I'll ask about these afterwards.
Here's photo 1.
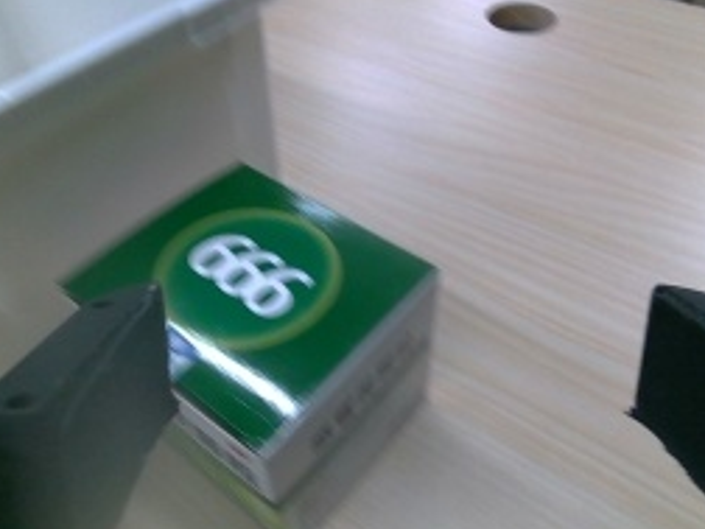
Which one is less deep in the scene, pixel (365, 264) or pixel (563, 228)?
Pixel (365, 264)
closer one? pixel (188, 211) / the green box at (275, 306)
The green box at (275, 306)
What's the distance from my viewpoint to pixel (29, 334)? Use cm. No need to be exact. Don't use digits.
Nineteen centimetres
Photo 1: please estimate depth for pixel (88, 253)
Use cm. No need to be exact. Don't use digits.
Twenty centimetres
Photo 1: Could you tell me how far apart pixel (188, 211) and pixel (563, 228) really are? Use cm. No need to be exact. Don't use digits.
Nineteen centimetres
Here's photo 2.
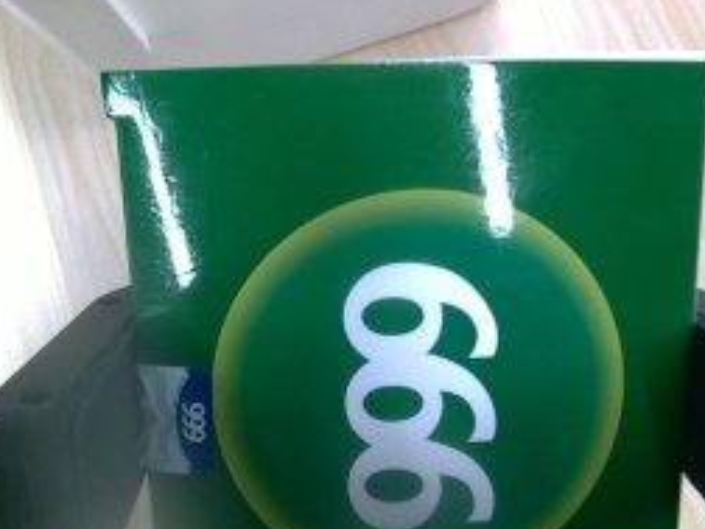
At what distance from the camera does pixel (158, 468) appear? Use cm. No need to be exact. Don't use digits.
Eight centimetres
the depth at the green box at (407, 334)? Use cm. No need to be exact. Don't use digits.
Eight centimetres
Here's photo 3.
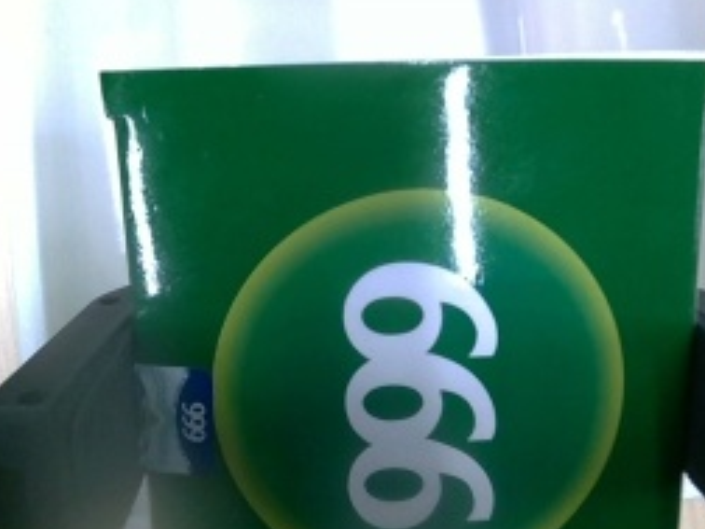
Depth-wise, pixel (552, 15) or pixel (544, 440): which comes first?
Pixel (544, 440)
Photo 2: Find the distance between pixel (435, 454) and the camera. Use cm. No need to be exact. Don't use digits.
Eight centimetres
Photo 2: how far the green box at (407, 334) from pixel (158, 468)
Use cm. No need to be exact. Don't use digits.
Four centimetres
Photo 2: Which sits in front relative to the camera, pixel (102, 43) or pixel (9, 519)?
Pixel (9, 519)
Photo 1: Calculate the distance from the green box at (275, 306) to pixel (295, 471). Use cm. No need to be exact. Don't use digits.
Four centimetres
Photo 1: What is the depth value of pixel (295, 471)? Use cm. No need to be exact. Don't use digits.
Sixteen centimetres
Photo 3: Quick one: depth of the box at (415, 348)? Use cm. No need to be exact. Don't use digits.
Eight centimetres
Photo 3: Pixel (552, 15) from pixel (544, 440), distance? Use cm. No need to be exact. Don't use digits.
Twenty-four centimetres
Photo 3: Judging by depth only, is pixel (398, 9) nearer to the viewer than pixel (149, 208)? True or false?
False
